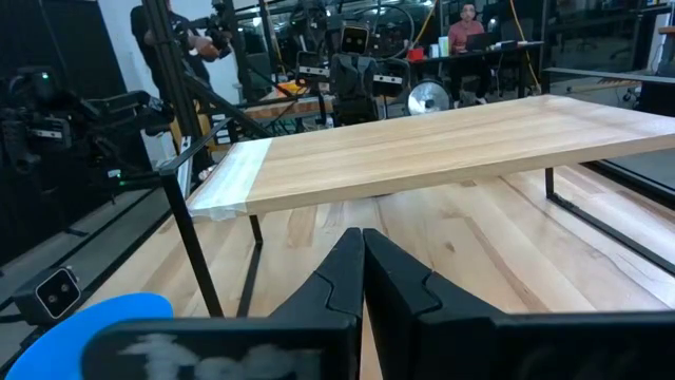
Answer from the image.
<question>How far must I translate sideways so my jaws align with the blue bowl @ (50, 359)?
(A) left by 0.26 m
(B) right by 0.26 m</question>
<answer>A</answer>
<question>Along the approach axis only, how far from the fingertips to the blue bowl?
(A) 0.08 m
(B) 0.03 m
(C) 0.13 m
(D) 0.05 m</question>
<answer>C</answer>
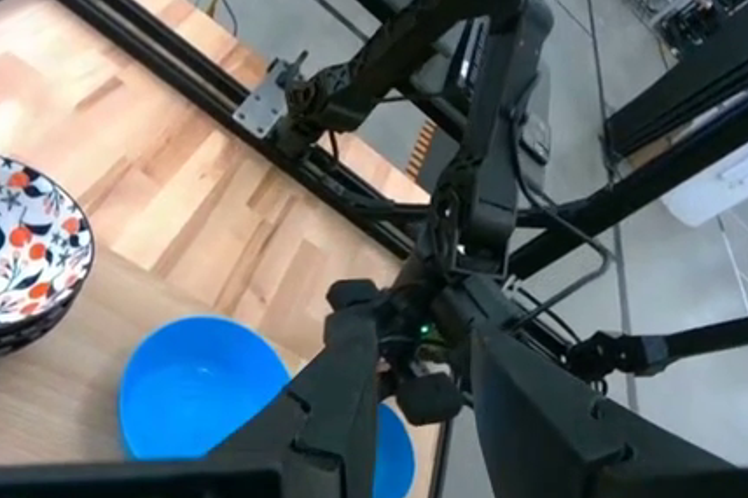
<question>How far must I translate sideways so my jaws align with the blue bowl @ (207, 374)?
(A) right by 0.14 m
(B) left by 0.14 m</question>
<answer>B</answer>
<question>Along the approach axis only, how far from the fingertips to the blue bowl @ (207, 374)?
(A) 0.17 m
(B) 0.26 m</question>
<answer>B</answer>
